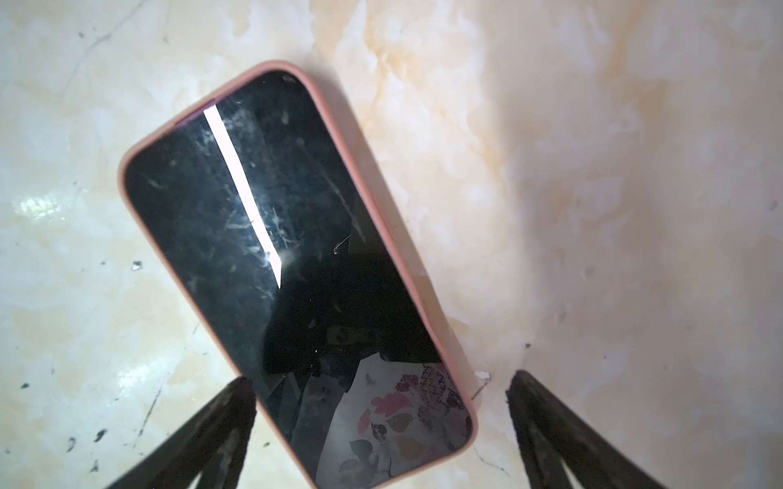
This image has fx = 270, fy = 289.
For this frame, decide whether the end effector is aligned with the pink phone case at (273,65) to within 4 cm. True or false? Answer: False
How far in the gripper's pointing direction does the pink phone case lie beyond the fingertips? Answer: 3.5 cm
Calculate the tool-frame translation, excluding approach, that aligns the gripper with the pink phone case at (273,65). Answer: 3.1 cm to the left / 9.2 cm up
